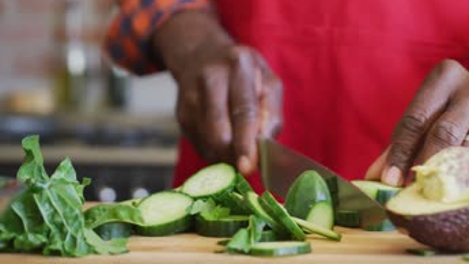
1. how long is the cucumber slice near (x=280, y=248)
Approx. 4.0 cm
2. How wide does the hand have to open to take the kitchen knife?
Approx. 3.8 cm
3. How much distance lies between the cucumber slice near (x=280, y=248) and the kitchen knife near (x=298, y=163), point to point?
Approx. 21.4 cm
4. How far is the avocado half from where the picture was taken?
Approx. 102.0 cm
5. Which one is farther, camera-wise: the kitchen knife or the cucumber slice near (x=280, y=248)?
The kitchen knife
